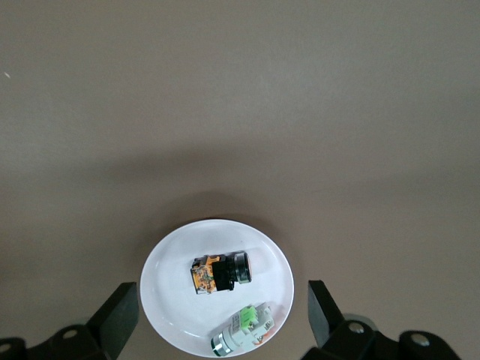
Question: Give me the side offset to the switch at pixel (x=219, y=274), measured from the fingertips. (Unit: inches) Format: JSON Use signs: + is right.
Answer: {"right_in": -0.5}

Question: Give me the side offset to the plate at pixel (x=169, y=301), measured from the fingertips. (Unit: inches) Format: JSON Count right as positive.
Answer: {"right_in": -3.1}

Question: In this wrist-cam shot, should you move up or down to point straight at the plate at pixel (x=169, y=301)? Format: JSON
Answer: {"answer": "down"}

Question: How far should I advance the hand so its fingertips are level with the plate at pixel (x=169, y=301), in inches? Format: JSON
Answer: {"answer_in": 7.5}

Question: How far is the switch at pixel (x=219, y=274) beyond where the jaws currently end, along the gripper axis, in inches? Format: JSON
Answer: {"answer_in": 6.2}

